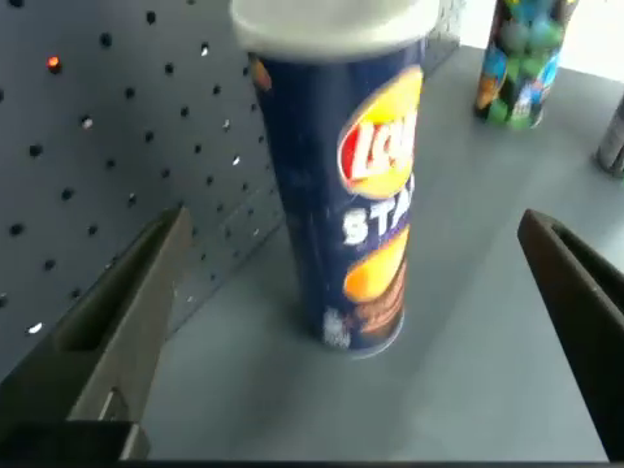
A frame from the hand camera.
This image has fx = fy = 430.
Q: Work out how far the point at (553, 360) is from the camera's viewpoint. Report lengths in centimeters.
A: 24.6 centimeters.
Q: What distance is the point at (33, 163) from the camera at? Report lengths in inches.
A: 7.3 inches.
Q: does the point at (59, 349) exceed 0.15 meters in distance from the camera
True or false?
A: False.
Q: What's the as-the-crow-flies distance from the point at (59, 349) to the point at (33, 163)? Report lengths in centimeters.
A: 13.9 centimeters.
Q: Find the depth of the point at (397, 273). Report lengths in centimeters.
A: 21.8 centimeters.
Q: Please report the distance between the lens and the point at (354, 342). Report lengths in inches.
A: 9.7 inches.
